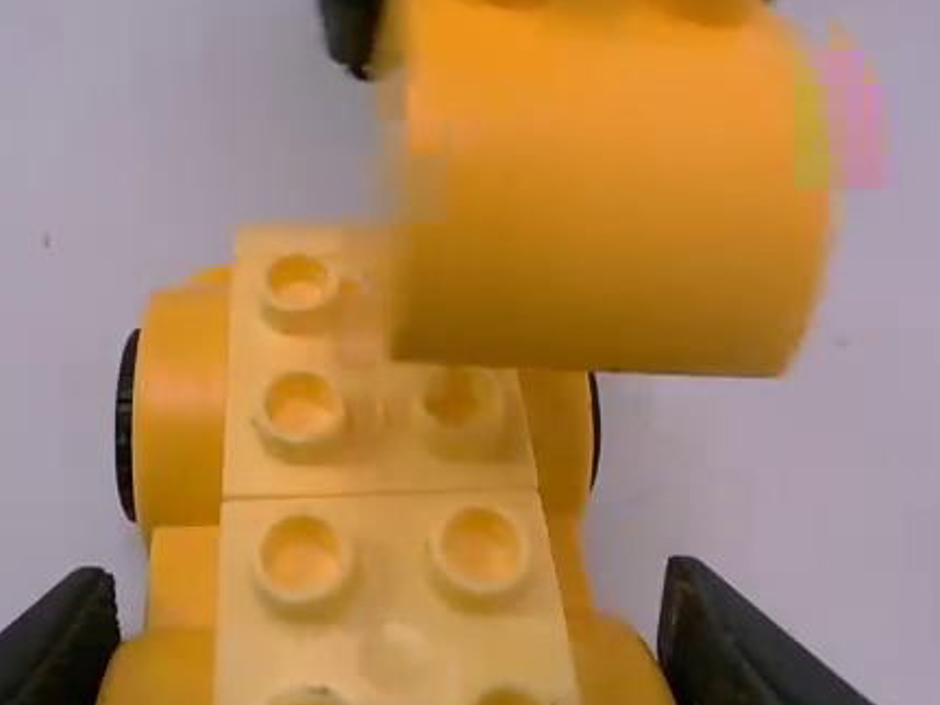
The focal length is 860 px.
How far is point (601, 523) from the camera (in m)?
0.130
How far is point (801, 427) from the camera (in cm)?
14.5
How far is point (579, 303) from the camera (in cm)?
6.4
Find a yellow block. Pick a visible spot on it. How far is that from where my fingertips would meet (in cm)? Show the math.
Where the fingertips would meet: pixel (385, 616), depth ≈ 9.5 cm
Yellow block: pixel (605, 212), depth ≈ 6.1 cm
Ahead = object depth − fingertip depth = 6.1 − 9.5 = -3.4 cm
Right of the fingertips ≈ 1.5 cm
Down from the fingertips ≈ -4.1 cm
Distance = √(ahead² + right² + down²) = √((-3.4)² + 1.5² + (-4.1)²) = 5.5 cm
